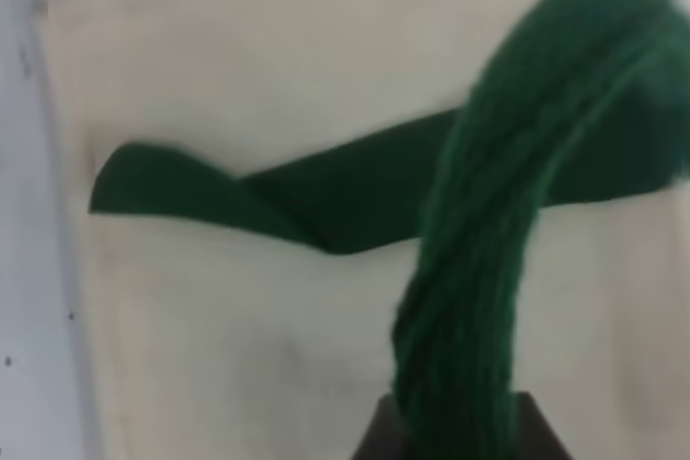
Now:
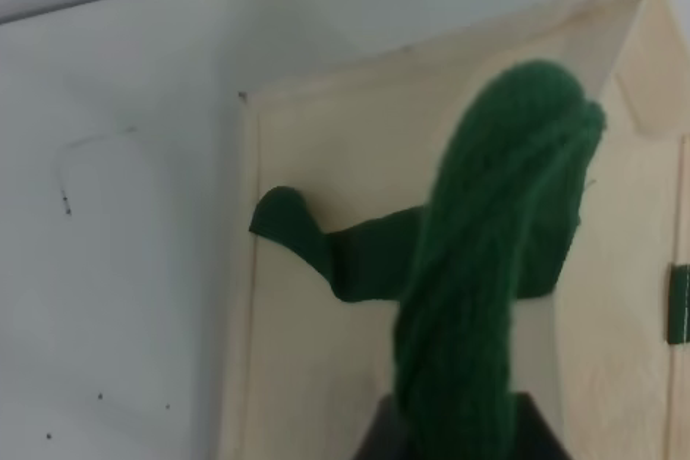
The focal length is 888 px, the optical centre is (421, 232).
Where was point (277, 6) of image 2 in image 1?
out of view
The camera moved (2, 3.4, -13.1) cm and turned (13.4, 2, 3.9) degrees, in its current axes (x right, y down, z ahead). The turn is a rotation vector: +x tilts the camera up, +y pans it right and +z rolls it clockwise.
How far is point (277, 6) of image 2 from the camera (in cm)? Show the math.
Same point in image 1: out of view, so can't triangulate
Depth by eye ≈ 50.1 cm
